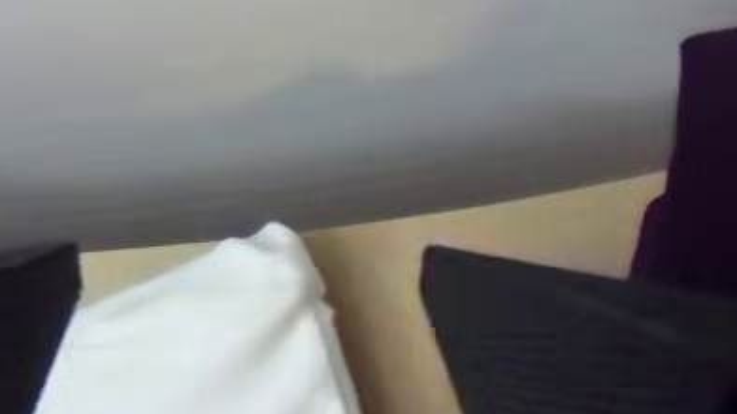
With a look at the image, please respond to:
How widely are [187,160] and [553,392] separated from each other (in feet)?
1.356

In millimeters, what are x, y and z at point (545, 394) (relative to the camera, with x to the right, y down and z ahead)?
(23, 24, 78)

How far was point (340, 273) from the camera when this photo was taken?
0.875 feet

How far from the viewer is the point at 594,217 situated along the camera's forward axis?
9.99 inches

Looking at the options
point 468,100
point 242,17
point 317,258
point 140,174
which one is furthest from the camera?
point 140,174

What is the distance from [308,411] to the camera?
0.218 metres

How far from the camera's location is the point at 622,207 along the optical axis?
25.3 centimetres

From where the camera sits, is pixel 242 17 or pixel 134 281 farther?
pixel 242 17

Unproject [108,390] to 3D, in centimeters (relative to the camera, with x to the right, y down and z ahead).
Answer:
(-10.2, 7.9, 24.4)

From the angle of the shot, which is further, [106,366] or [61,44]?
[61,44]

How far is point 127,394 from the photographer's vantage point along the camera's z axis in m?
0.241

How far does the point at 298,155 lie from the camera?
1.494 feet

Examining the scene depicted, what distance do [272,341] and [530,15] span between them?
0.223 meters

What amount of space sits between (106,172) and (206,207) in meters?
0.090

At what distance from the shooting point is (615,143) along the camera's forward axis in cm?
46.8

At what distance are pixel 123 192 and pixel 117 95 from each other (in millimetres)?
136

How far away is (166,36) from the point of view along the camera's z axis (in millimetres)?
336

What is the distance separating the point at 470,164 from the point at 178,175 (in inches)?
8.65

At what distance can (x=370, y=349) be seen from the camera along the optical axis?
25.2cm

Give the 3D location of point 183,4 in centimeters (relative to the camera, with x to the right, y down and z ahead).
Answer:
(-9.5, -10.4, 31.3)

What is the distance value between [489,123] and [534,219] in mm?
184

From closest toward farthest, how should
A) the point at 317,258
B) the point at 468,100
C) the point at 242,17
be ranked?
the point at 317,258 → the point at 242,17 → the point at 468,100
